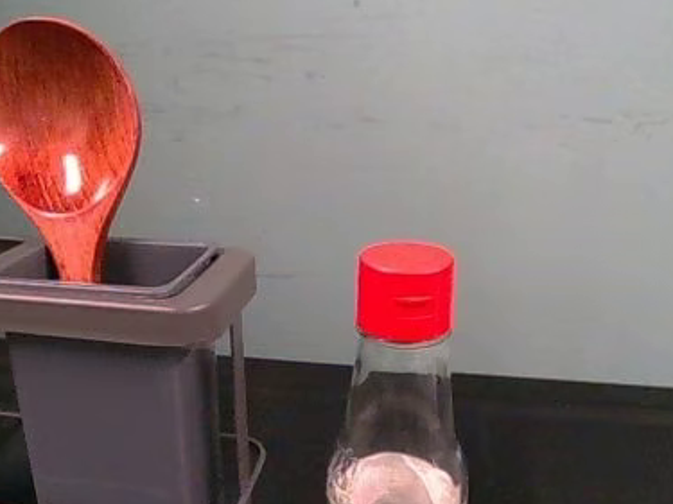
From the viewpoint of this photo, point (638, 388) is 47.3 centimetres away.
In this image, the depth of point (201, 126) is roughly 78.1 centimetres.
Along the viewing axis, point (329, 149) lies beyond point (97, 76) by 53.4 centimetres.
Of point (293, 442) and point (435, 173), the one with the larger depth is point (435, 173).
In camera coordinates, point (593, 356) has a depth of 81.5 centimetres.
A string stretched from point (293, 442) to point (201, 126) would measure 45.9 centimetres.
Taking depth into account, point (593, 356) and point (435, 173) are 27.9 centimetres apart.
